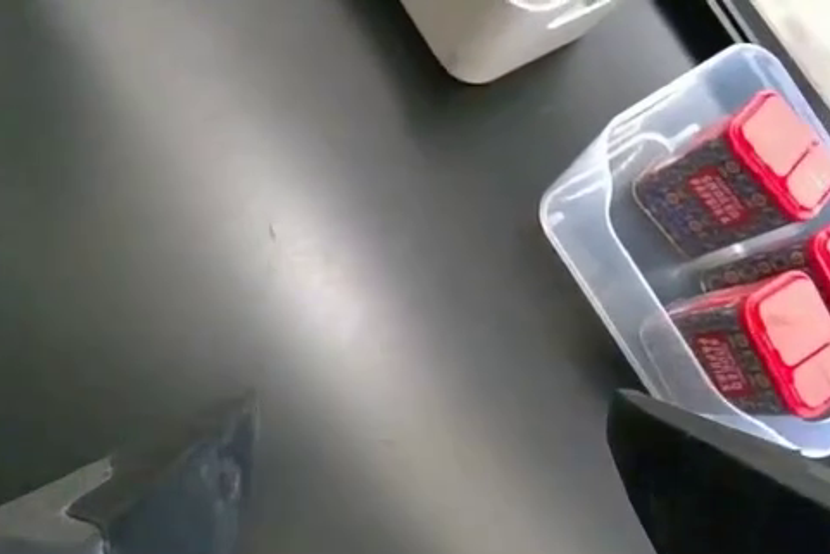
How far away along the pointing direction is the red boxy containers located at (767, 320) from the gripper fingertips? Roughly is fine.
155 mm
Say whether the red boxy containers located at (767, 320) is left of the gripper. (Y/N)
N
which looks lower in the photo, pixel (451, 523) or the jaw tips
pixel (451, 523)
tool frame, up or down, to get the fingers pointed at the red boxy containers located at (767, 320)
down
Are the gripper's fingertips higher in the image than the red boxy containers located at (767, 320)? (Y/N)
N
